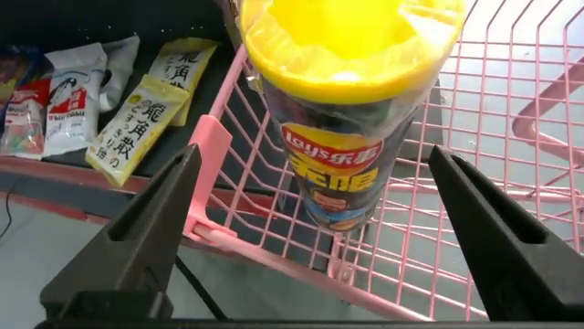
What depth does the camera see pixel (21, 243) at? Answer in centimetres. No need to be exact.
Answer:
115 cm, roughly.
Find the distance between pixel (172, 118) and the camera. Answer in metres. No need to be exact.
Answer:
Its depth is about 0.51 m.
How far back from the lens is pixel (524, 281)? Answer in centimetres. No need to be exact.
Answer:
The camera is 7 cm from pixel (524, 281).
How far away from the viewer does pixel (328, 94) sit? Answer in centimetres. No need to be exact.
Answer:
About 8 cm.
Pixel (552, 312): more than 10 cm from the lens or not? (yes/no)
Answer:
no
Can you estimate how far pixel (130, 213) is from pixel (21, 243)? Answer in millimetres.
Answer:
Straight line: 1473 mm.
